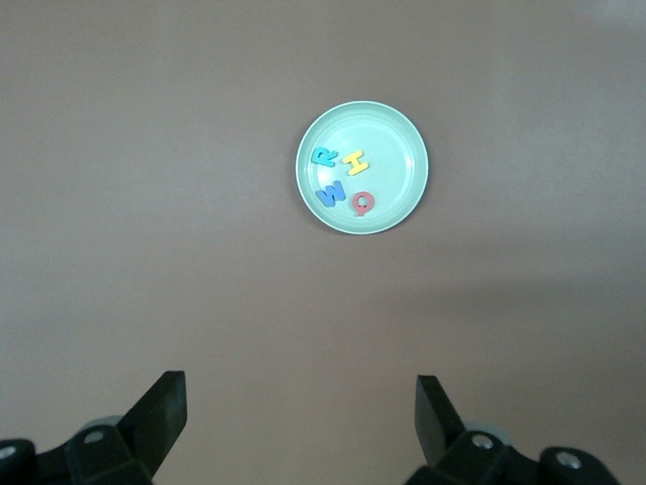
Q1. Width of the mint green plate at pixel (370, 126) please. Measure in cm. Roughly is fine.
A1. 20 cm.

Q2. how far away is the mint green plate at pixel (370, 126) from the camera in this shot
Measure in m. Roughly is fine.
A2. 0.60 m.

